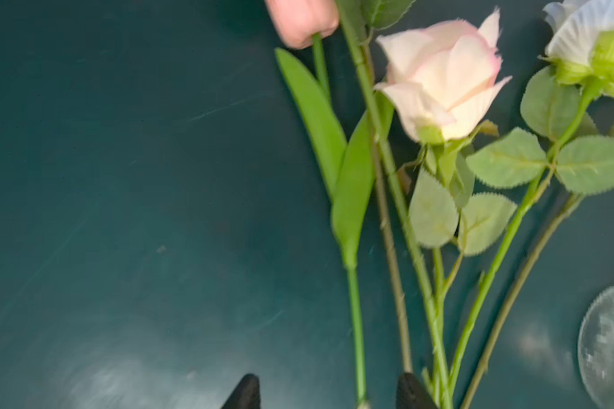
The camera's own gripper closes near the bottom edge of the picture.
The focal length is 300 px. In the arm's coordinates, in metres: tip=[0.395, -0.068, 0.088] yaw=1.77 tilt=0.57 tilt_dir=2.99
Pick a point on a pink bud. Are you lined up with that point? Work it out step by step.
Pink bud: pixel (299, 1)
Where the gripper would land: (297, 329)
Gap right in the picture: about -0.003 m
Gap up in the picture: about 0.157 m
Picture right, in the arm's axes = (cos(yaw), sin(yaw)) = (cos(1.77), sin(1.77)) = (-0.198, 0.980)
Picture up, in the arm's axes = (-sin(yaw), cos(yaw)) = (-0.980, -0.198)
Move = gap right * picture right + gap up * picture up = -0.003 * (-0.198, 0.980) + 0.157 * (-0.980, -0.198) = (-0.153, -0.034) m
New position = tip + move = (0.395, -0.068) + (-0.153, -0.034) = (0.242, -0.102) m
Length of the move = sqrt((-0.153)^2 + (-0.034)^2) = 0.157 m
Lined up (within 0.02 m)? 0.157 >= 0.02, so no
